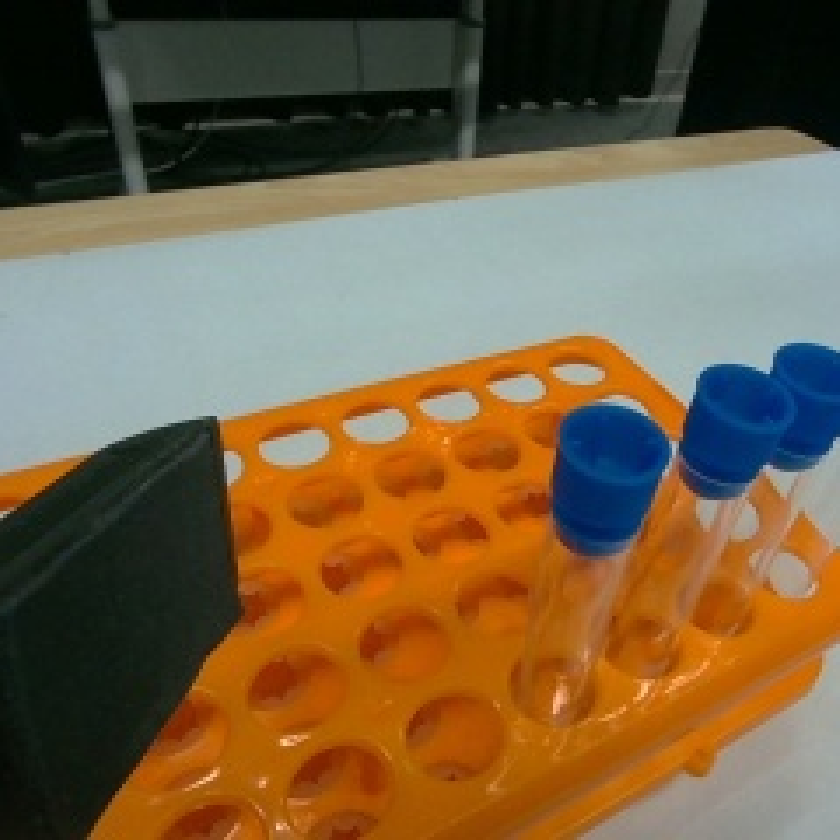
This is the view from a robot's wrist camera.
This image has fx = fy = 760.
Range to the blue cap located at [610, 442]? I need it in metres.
0.111 m
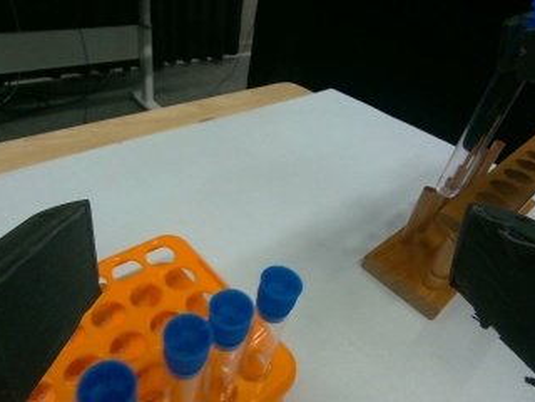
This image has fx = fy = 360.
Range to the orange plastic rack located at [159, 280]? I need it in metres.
0.214 m
